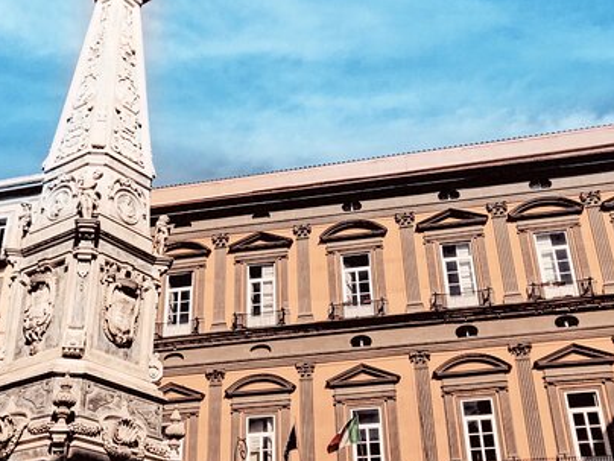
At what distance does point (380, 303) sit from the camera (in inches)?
851

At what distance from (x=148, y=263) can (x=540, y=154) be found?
1597cm

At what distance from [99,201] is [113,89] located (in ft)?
6.75

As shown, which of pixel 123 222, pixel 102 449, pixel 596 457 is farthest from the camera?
pixel 596 457

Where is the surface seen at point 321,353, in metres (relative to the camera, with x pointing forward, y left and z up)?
(21.39, -0.39, -3.38)

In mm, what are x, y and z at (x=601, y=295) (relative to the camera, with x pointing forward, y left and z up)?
(20388, -7587, -1682)

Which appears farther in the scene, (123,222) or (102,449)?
(123,222)

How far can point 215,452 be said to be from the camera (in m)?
20.8

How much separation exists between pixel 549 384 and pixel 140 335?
13280mm

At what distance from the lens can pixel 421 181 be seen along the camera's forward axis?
2306cm

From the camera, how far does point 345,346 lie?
21353mm

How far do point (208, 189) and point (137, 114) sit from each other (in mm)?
14414

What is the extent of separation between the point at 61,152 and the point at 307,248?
1284cm

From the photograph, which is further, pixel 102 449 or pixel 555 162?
pixel 555 162

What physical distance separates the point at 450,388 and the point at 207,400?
661 cm

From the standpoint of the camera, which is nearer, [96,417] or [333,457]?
[96,417]

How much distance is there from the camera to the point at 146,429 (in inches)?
366

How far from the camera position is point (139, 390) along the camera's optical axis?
933 centimetres

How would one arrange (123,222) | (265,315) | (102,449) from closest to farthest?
(102,449) → (123,222) → (265,315)

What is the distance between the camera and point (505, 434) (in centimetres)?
1959

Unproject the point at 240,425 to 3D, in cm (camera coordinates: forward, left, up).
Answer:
(2099, 180, -527)

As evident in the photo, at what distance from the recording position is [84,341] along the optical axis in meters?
8.87

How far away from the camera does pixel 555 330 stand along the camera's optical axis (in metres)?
20.4
